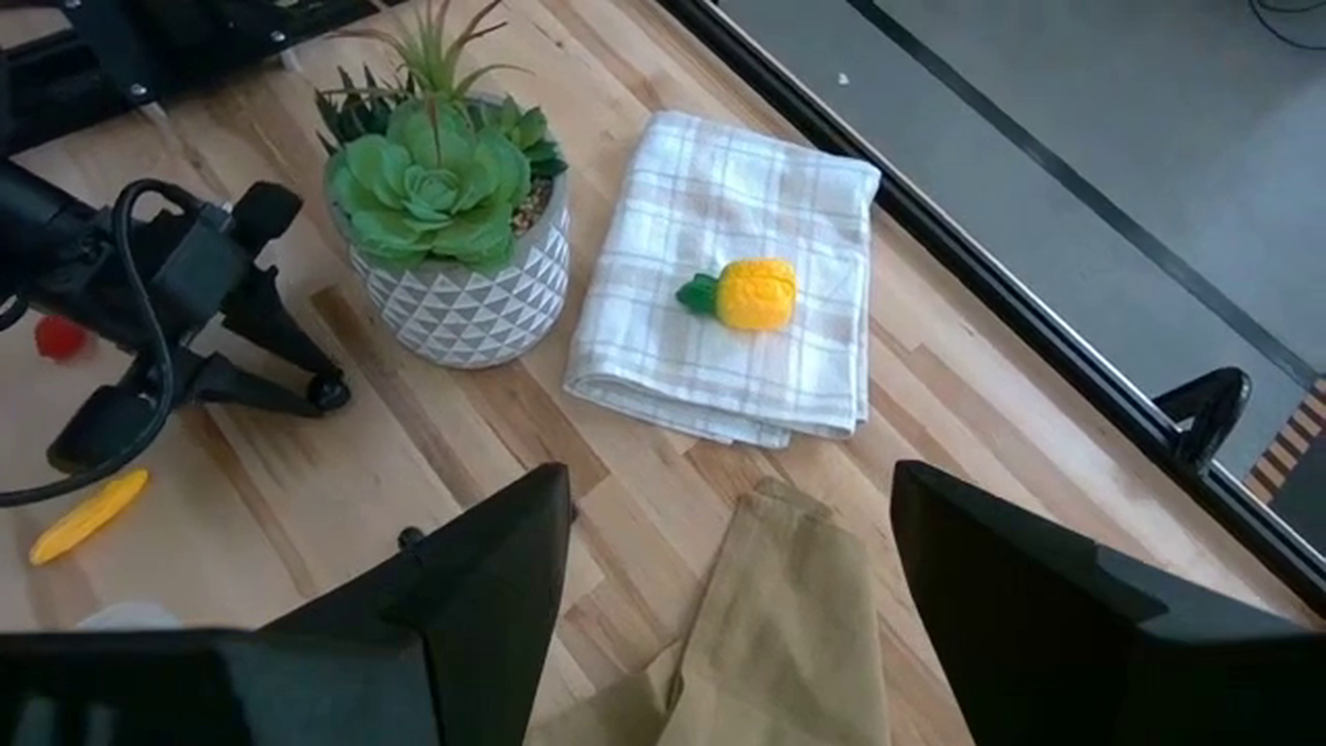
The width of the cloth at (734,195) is 201 millimetres.
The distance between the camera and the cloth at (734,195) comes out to 521 millimetres.
